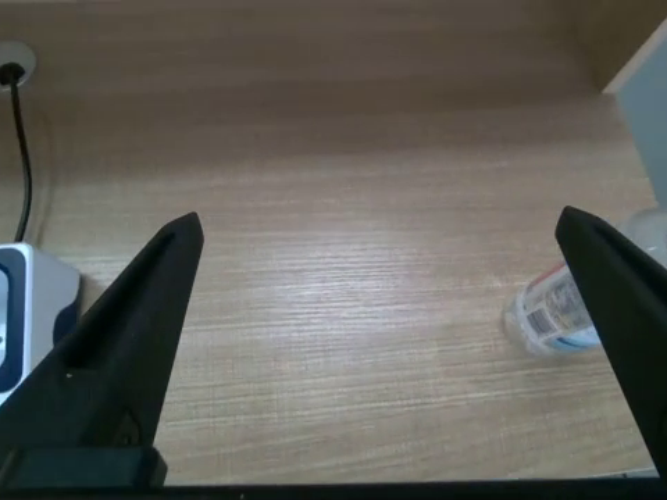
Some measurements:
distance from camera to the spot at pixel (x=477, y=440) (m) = 0.32
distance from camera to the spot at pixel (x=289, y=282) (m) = 0.35
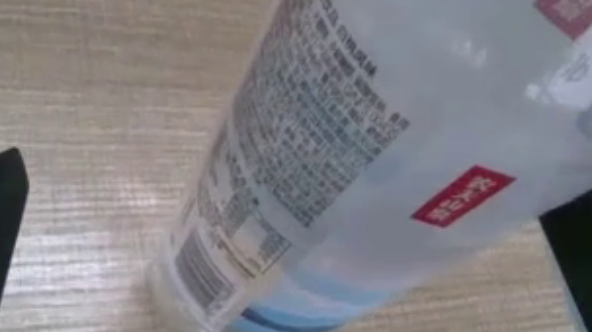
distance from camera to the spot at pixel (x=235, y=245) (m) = 0.14
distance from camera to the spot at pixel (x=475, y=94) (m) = 0.08
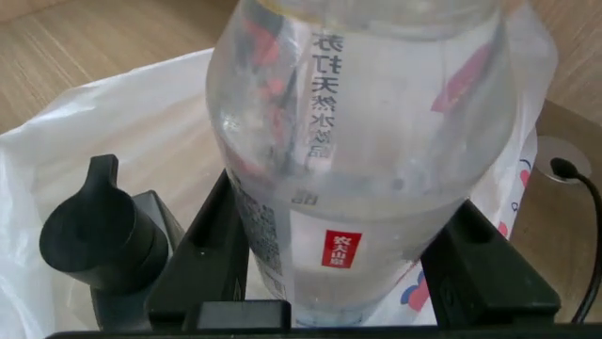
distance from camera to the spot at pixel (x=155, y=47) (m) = 0.30
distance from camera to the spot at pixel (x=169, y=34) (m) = 0.31
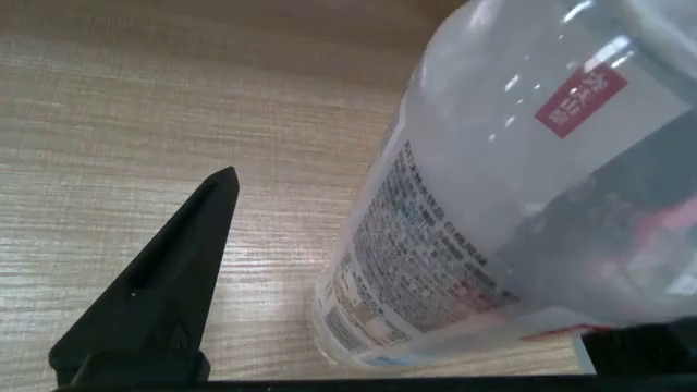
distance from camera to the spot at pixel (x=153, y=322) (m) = 0.07
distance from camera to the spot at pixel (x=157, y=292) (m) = 0.07
